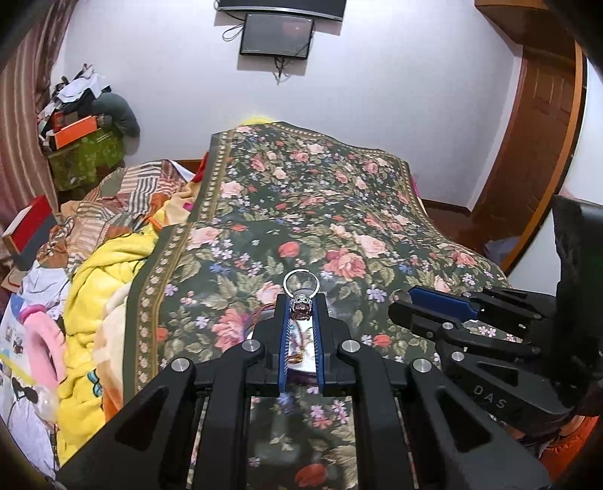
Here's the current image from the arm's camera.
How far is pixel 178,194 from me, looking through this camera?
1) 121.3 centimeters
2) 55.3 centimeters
2) 55.3 centimeters
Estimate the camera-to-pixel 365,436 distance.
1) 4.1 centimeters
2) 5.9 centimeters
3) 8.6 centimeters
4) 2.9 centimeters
1) 4.1 centimeters
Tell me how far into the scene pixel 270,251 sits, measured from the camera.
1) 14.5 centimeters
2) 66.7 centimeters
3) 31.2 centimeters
3) 31.2 centimeters
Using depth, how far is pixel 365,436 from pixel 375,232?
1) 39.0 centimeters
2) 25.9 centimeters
1) 39.0 centimeters
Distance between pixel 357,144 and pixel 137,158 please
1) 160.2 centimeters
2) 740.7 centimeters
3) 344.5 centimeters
1) 160.2 centimeters
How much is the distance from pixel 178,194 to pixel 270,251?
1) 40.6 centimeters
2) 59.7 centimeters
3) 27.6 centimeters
1) 40.6 centimeters
